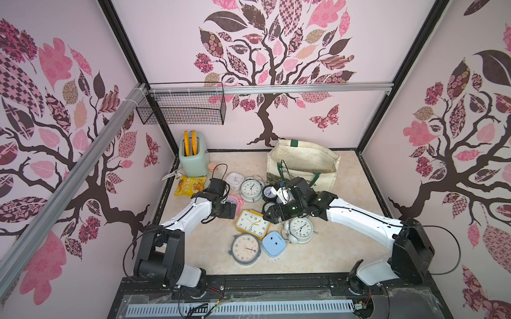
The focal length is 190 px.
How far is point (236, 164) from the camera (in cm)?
116.5
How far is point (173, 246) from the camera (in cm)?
43.4
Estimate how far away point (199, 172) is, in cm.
107.1
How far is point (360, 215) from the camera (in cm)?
51.1
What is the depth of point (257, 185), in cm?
101.0
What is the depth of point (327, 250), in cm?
85.3
